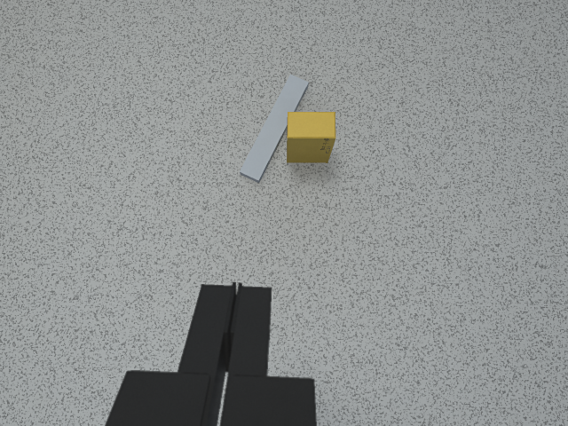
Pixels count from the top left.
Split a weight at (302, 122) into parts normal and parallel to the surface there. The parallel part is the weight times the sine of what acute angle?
0 degrees

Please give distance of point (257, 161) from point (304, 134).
5 centimeters

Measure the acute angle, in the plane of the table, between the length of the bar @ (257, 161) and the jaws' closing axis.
67 degrees

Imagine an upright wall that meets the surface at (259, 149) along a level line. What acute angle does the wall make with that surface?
90 degrees

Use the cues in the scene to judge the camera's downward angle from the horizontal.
78 degrees

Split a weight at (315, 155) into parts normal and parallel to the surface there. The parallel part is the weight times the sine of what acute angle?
90 degrees

